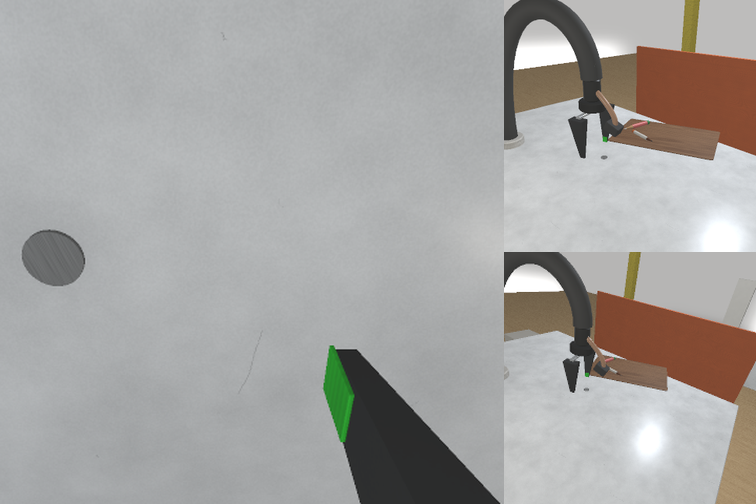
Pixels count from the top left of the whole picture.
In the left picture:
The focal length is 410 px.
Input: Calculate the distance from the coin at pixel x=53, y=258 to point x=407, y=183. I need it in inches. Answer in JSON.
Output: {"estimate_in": 4.2}
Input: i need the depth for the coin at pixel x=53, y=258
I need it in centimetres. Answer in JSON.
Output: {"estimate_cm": 12.2}
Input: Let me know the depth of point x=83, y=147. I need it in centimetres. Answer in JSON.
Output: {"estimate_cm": 11.0}
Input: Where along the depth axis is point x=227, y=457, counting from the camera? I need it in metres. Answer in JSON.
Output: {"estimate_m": 0.172}
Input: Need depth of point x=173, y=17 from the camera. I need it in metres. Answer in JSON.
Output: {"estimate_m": 0.099}
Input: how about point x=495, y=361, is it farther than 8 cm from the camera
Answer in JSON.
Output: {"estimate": true}
